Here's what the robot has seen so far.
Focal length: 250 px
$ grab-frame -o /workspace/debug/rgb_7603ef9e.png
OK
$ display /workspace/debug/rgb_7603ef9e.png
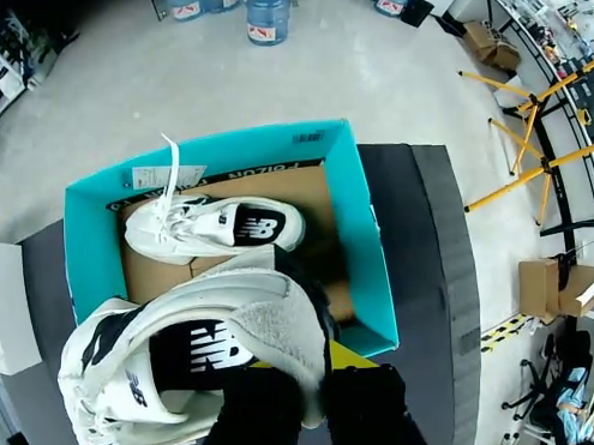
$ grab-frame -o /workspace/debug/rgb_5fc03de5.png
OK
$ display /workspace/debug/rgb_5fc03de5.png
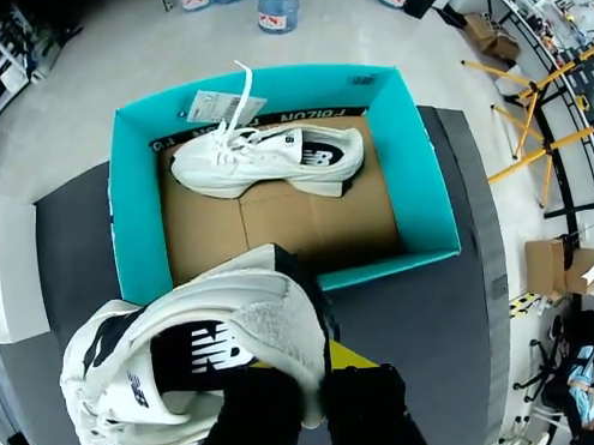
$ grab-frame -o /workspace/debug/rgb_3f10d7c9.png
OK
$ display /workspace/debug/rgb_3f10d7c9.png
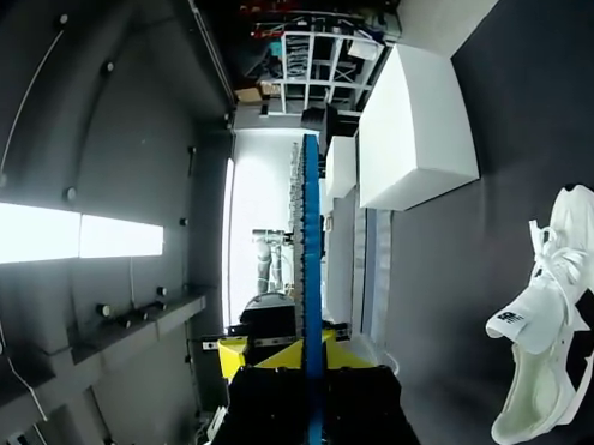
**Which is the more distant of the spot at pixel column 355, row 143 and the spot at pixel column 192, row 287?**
The spot at pixel column 192, row 287.

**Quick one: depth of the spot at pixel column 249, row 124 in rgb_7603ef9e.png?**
Approximately 129 centimetres.

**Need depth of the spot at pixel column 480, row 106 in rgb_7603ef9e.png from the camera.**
Approximately 152 centimetres.

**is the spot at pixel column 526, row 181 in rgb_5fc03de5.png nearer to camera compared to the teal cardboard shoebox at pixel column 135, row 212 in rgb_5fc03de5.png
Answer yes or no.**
No.

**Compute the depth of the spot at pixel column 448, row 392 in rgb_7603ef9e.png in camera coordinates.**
Approximately 38 centimetres.

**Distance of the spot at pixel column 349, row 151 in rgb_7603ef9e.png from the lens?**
Approximately 30 centimetres.

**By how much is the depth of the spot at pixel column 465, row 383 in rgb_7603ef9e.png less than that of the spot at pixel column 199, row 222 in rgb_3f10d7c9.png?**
430 centimetres.

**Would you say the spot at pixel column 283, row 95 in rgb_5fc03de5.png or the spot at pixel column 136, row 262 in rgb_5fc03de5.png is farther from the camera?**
The spot at pixel column 283, row 95 in rgb_5fc03de5.png.

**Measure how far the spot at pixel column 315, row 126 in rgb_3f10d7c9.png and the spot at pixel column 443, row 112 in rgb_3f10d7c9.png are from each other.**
Approximately 416 centimetres.

